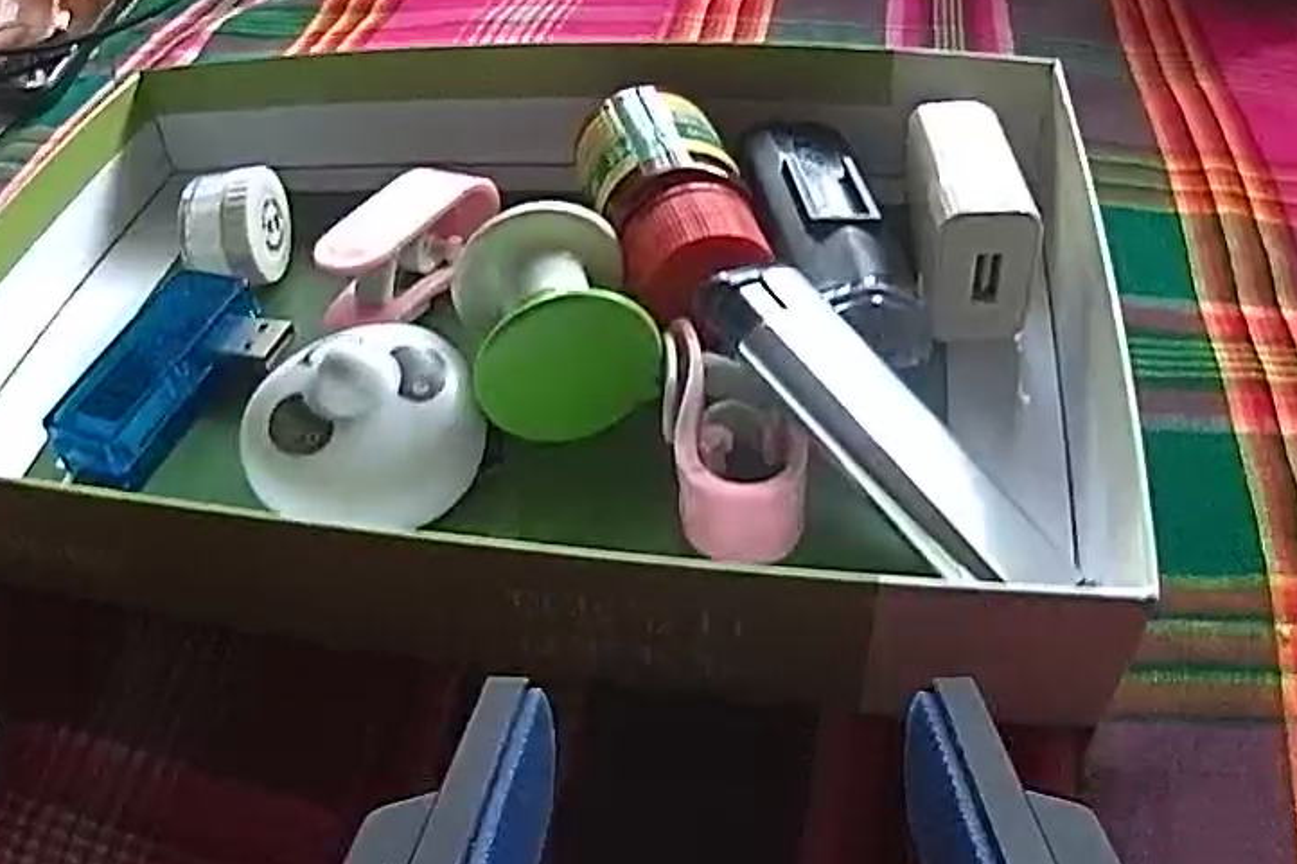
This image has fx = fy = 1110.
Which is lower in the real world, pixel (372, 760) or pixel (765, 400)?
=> pixel (372, 760)
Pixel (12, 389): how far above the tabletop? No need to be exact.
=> 0 in
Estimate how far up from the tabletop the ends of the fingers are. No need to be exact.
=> 1 in
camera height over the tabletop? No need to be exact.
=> 6 in
